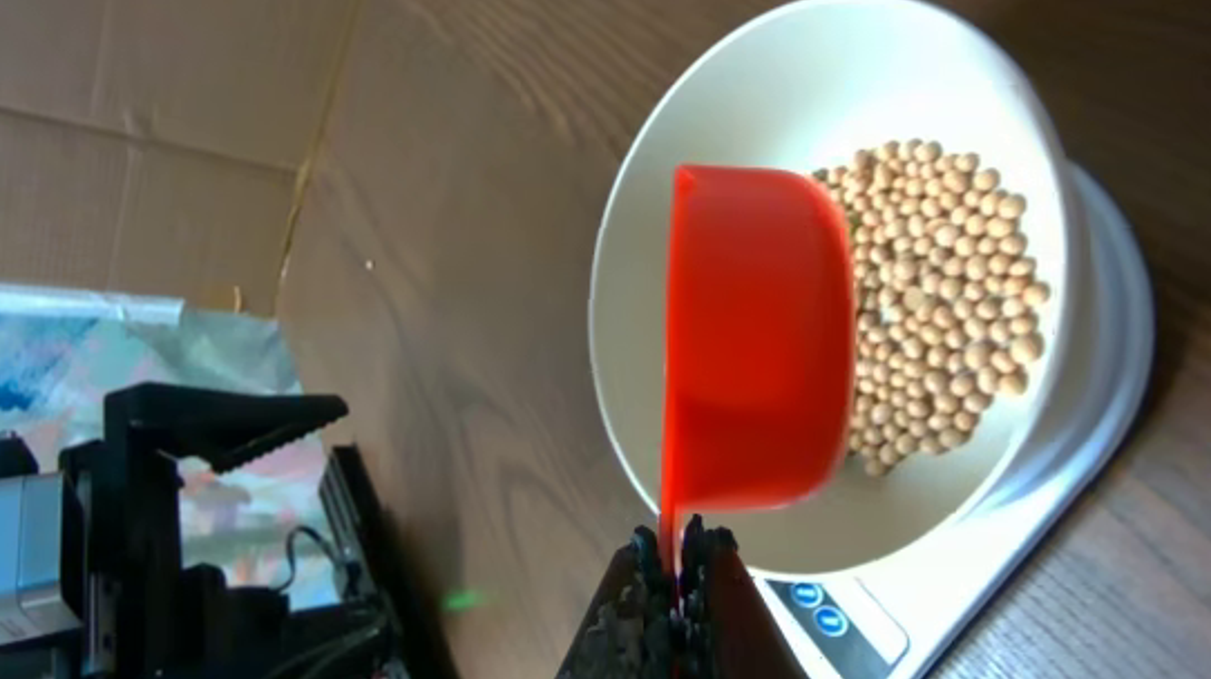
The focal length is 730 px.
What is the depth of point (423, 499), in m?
0.591
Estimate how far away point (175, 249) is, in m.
0.867
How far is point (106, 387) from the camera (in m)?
0.915
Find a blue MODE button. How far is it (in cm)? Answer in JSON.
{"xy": [832, 624], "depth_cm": 28.0}
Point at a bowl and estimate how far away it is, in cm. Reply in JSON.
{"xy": [852, 72], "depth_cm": 23.1}
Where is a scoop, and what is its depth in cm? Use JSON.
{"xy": [758, 269], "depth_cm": 9.8}
